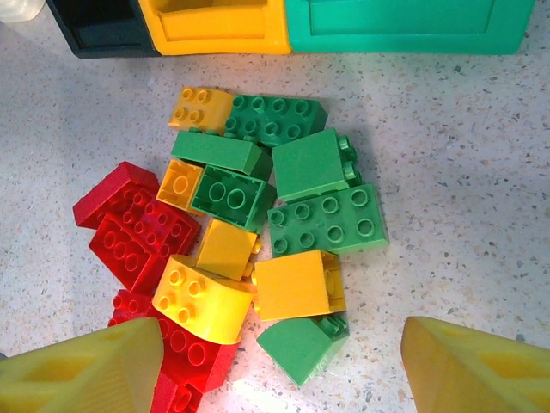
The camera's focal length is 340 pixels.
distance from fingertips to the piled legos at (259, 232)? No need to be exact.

12 cm in a straight line.

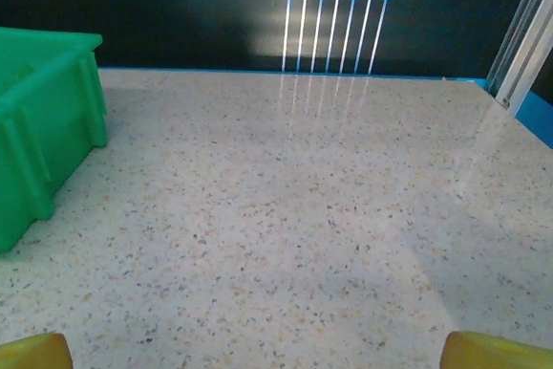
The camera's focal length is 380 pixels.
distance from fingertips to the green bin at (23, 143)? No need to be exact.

18 cm in a straight line.

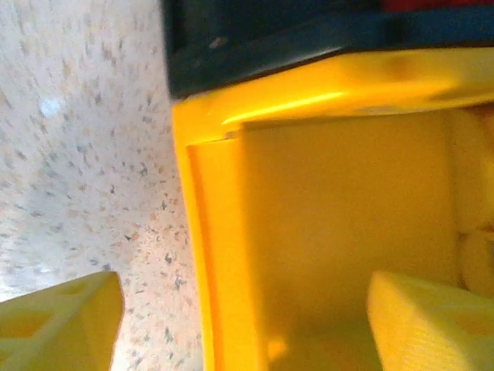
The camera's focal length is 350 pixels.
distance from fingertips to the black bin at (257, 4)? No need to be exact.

12 cm in a straight line.

